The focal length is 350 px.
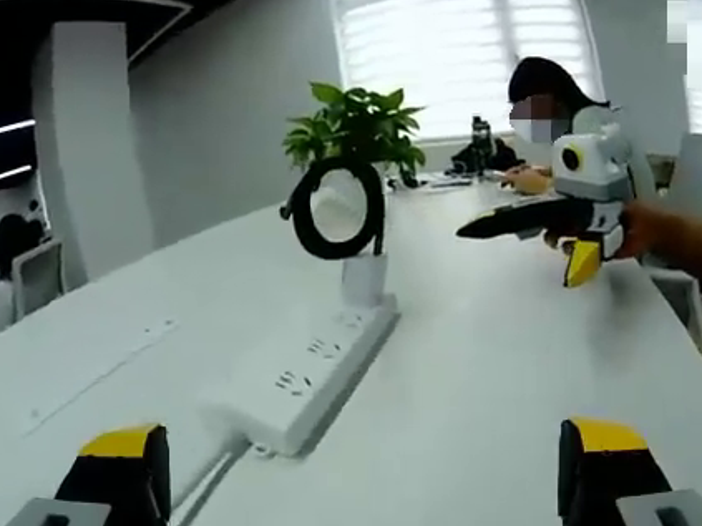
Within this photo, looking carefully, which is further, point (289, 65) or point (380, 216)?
point (289, 65)

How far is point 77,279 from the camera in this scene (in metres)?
2.410

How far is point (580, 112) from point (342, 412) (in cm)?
86.8

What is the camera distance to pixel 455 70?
196.1 centimetres

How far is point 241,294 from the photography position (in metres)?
0.489

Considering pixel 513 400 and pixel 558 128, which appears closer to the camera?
pixel 513 400

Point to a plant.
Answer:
[352, 131]

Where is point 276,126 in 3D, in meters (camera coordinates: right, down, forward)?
(-0.575, -1.044, 2.518)

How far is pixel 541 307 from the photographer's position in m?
0.310

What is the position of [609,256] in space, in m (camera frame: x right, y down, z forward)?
(0.226, -0.006, 0.246)

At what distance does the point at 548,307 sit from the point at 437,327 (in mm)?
116

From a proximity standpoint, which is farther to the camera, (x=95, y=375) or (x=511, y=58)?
(x=511, y=58)

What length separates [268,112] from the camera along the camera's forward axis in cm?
250.4

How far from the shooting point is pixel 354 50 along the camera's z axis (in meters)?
2.172

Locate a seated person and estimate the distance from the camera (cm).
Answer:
[548, 125], 76.3 cm

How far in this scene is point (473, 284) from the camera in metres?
0.393

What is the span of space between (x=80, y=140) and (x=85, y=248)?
88.6 centimetres

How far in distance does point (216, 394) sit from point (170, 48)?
3.717 m

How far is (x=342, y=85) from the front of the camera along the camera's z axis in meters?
2.216
